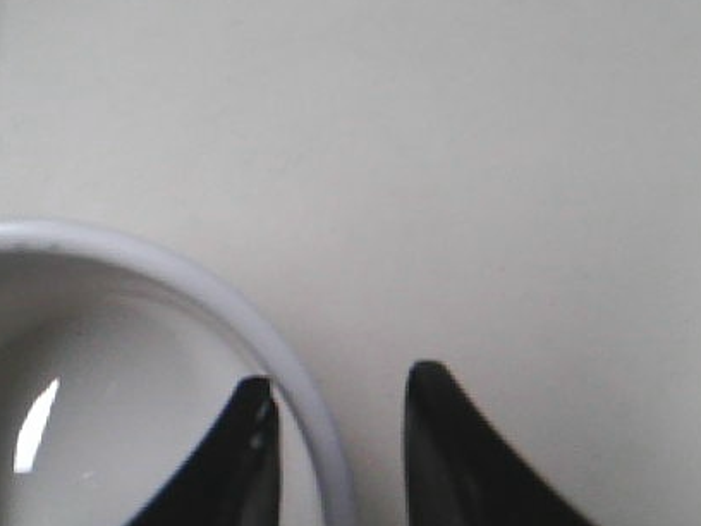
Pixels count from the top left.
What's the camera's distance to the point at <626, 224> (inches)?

8.8 in

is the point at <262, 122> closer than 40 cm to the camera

Yes

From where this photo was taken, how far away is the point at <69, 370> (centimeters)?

19.7 cm

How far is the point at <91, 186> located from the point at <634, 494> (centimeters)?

15.4 cm

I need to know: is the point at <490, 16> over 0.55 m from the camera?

No

